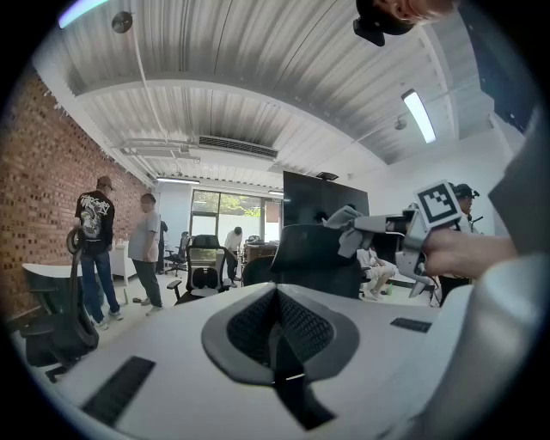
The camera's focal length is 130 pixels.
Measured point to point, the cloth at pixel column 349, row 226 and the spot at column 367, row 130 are 340.5 cm apart.
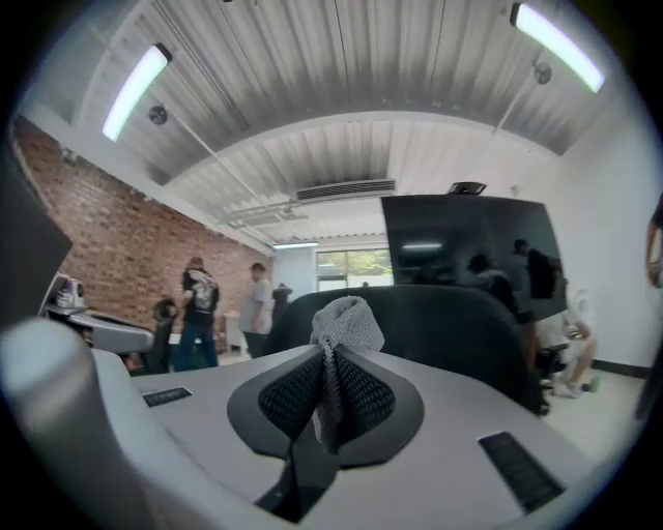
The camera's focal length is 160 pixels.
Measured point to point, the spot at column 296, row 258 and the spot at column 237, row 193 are 305.3 cm apart.
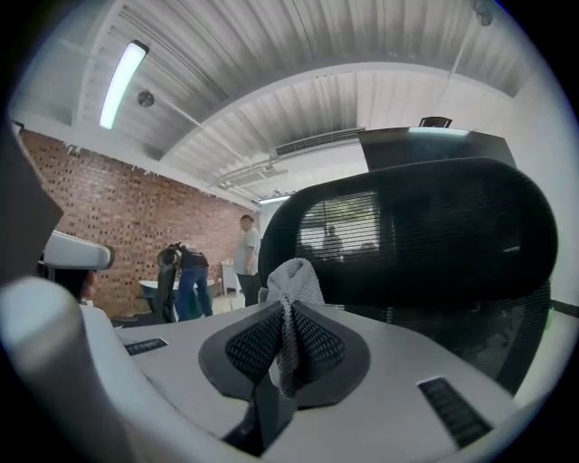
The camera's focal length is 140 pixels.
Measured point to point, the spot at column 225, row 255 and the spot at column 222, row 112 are 386.6 cm apart.
